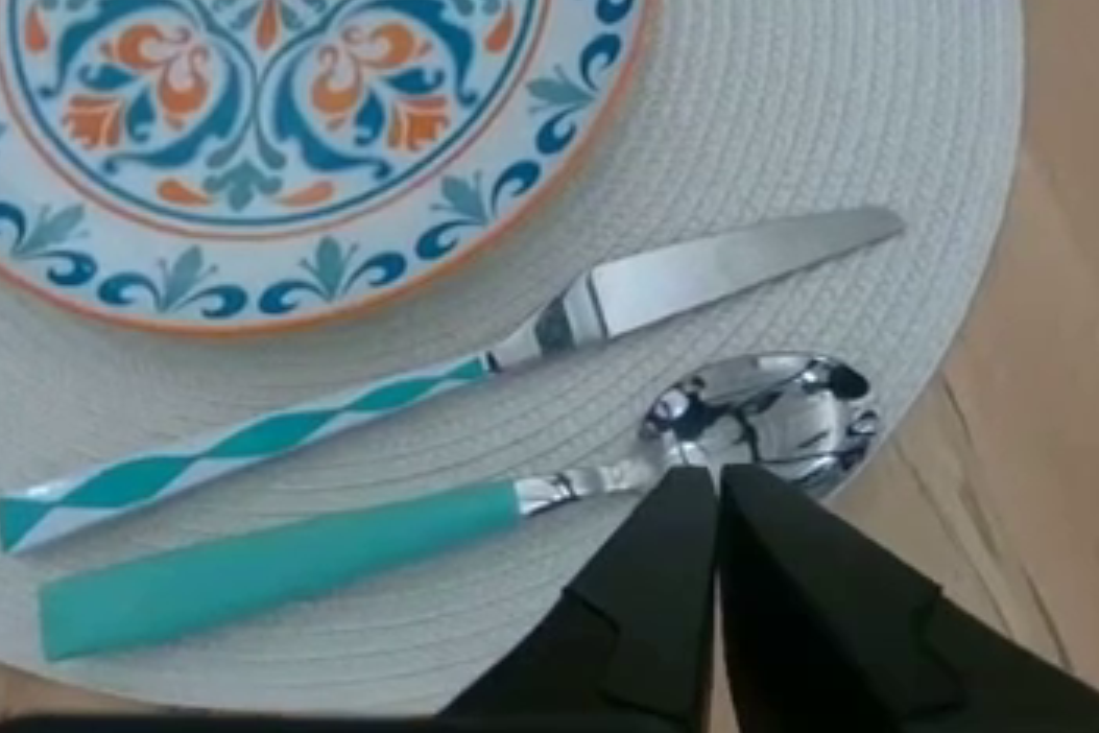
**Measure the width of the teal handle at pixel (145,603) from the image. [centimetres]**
1.7 centimetres

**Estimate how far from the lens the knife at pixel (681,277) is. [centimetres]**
24.8 centimetres

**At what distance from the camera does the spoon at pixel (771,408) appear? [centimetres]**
22.8 centimetres

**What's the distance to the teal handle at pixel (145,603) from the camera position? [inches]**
8.8 inches

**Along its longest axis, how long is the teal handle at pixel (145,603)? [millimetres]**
108 millimetres

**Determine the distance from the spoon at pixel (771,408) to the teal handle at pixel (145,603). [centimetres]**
14.6 centimetres

